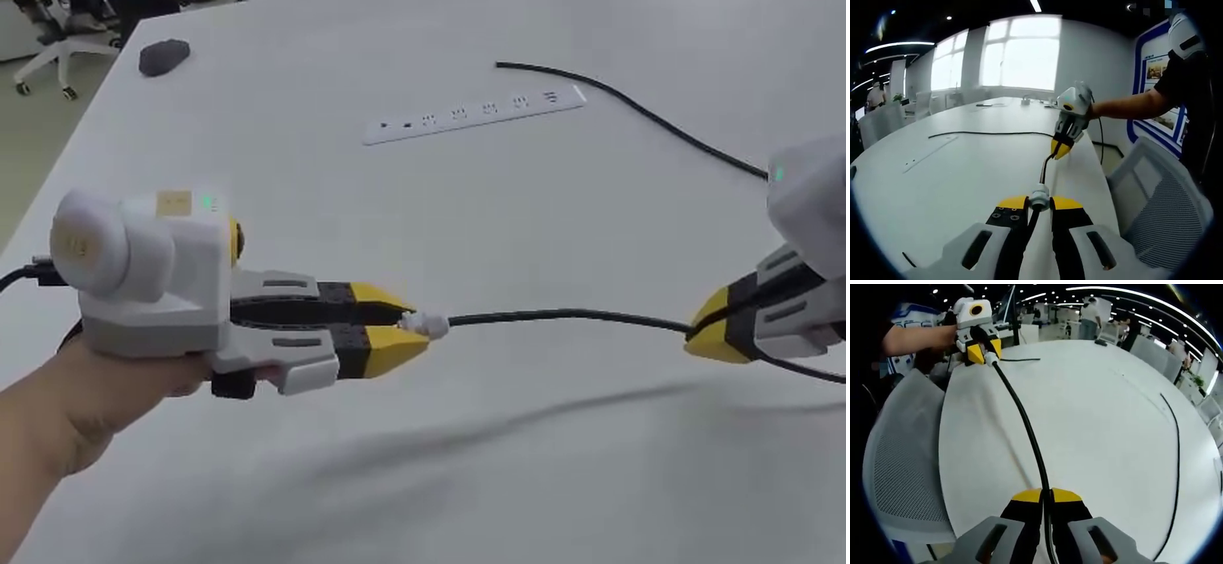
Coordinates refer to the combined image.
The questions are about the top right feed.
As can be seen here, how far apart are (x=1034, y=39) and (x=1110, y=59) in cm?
153.5

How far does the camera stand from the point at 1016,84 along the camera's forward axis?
2.363 metres

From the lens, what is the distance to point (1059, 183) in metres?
0.288

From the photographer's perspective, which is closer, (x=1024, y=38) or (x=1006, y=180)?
(x=1006, y=180)

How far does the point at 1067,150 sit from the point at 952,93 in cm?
344.3

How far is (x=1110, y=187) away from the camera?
0.302 metres

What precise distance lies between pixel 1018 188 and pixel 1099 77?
234.7cm

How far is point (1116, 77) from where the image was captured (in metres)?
1.747

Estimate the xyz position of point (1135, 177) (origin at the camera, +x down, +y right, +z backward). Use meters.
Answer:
(0.093, 0.249, -0.234)

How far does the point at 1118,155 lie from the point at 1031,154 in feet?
7.854

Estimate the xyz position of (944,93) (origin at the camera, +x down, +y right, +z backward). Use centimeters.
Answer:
(-130.6, -260.0, -248.7)

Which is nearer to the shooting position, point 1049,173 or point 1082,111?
point 1082,111

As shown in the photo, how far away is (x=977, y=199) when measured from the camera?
0.211 metres

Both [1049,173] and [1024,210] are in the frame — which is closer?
[1024,210]

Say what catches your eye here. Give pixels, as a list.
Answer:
- grey mesh chair [1165, 203]

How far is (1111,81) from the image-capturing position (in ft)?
5.937

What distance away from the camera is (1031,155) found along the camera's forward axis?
392mm

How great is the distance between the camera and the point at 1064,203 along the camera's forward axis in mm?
93
